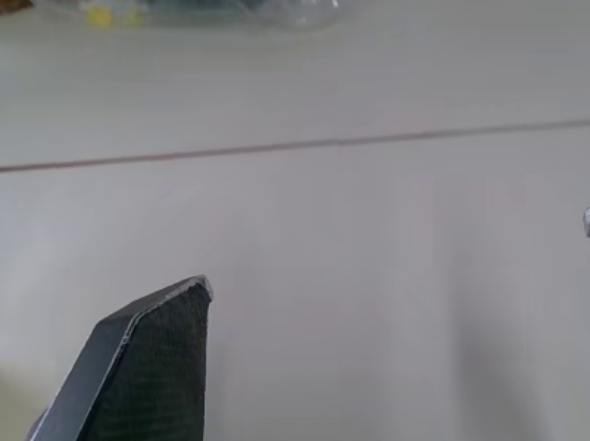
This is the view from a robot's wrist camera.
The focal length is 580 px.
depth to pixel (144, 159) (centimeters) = 24.3
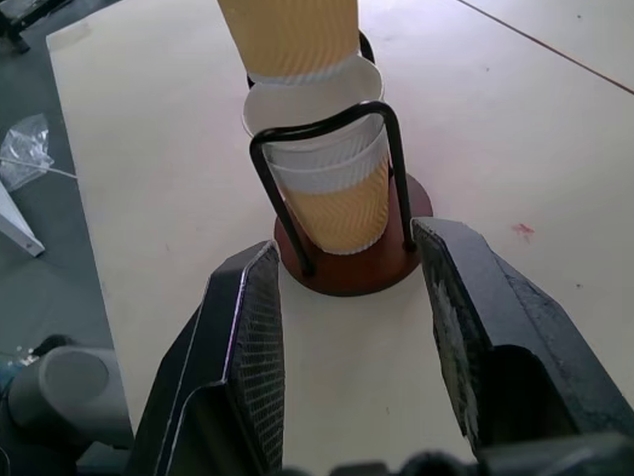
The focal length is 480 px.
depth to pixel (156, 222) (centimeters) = 34.5
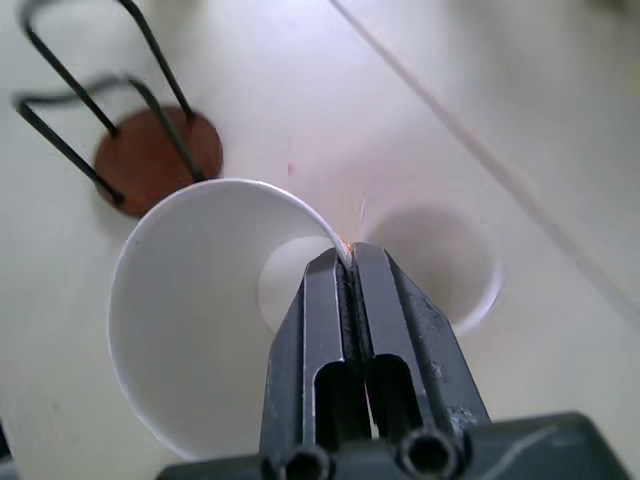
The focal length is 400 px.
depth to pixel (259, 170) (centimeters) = 30.5
